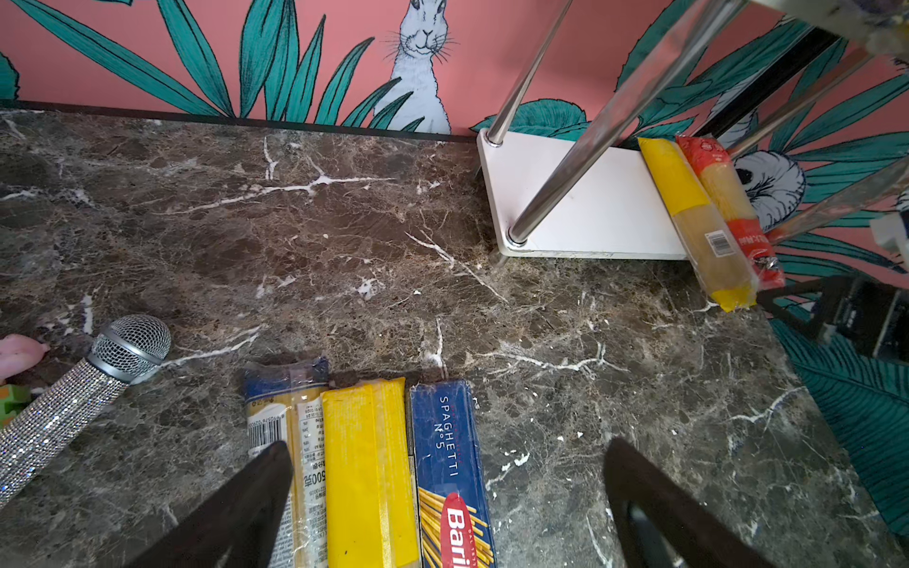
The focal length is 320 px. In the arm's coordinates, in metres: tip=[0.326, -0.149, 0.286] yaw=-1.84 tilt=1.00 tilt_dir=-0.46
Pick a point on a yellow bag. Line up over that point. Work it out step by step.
Yellow bag: pixel (366, 472)
Spot straight below the gripper: (369, 462)
Gap right in the image ≈ -0.002 m
Gap up in the image ≈ -0.008 m
Image right, in the arm's axes = (cos(yaw), sin(yaw)) = (cos(-1.84), sin(-1.84)) = (-0.266, -0.964)
Image up, in the arm's axes = (-sin(yaw), cos(yaw)) = (0.964, -0.266)
Move = gap right * image right + gap up * image up = -0.002 * (-0.266, -0.964) + (-0.008) * (0.964, -0.266) = (-0.007, 0.004) m
Target = tip + move = (0.326, -0.149) + (-0.007, 0.004) = (0.319, -0.145) m
Length of the move = sqrt((-0.007)^2 + 0.004^2) = 0.008 m
Lined up before moving (within 0.02 m)? 0.008 < 0.02, so yes
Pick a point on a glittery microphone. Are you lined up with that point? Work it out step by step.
Glittery microphone: pixel (74, 393)
Spot straight below the gripper: (369, 462)
Gap right in the image ≈ -0.234 m
Gap up in the image ≈ 0.045 m
Image right, in the arm's axes = (cos(yaw), sin(yaw)) = (cos(-1.84), sin(-1.84)) = (-0.266, -0.964)
Image up, in the arm's axes = (-sin(yaw), cos(yaw)) = (0.964, -0.266)
Move = gap right * image right + gap up * image up = -0.234 * (-0.266, -0.964) + 0.045 * (0.964, -0.266) = (0.106, 0.214) m
Target = tip + move = (0.326, -0.149) + (0.106, 0.214) = (0.432, 0.065) m
Length of the move = sqrt(0.106^2 + 0.214^2) = 0.239 m
Lined up (within 0.02 m)? 0.239 >= 0.02, so no
